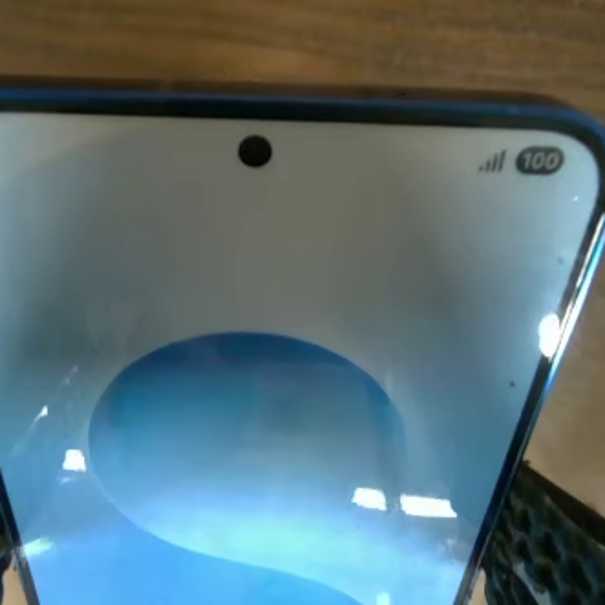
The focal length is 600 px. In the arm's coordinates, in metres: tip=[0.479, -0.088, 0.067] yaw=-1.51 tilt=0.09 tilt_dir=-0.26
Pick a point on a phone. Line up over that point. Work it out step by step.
Phone: at (256, 278)
Spot straight below the gripper: (255, 486)
Offset right in the image: about -0.001 m
Offset up in the image: about 0.041 m
Image right, in the arm's axes = (cos(yaw), sin(yaw)) = (cos(-1.51), sin(-1.51)) = (0.061, -0.998)
Image up, in the arm's axes = (-sin(yaw), cos(yaw)) = (0.998, 0.061)
Move = offset right * image right + offset up * image up = -0.001 * (0.061, -0.998) + 0.041 * (0.998, 0.061) = (0.041, 0.003) m
Goal = tip + move = (0.479, -0.088) + (0.041, 0.003) = (0.520, -0.085) m
Distance to move = sqrt(0.041^2 + 0.003^2) = 0.041 m
Lined up already (within 0.02 m)? 0.041 >= 0.02, so no
